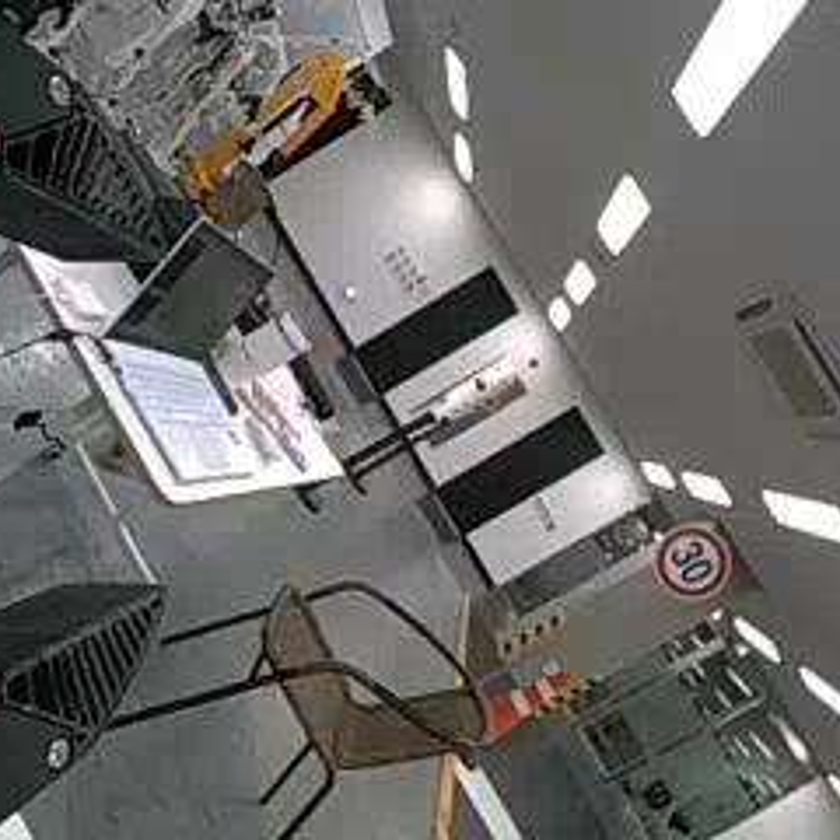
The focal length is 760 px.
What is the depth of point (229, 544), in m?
3.115
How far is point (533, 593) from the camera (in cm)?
969.3
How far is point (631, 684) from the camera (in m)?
9.690
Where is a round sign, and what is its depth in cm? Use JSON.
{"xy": [694, 554], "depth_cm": 459.1}
